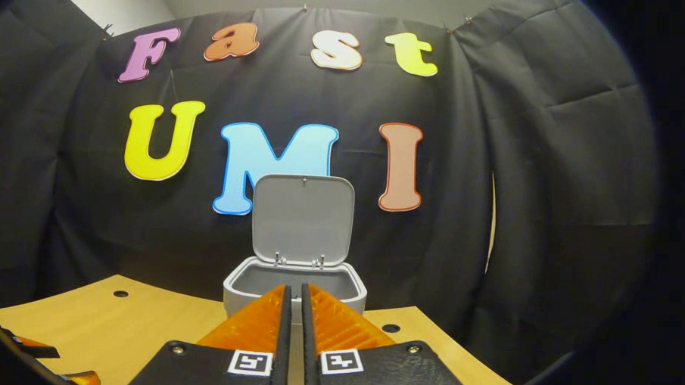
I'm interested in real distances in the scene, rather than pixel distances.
The Euclidean distance from the spot at pixel (375, 199) to the spot at pixel (215, 336) measures 64.6 centimetres.
The 3D distance between the spot at pixel (211, 69) and the spot at pixel (142, 302) comes to 92.8 centimetres.
From the viewpoint of this photo, the spot at pixel (491, 134) is 70.6 centimetres away.
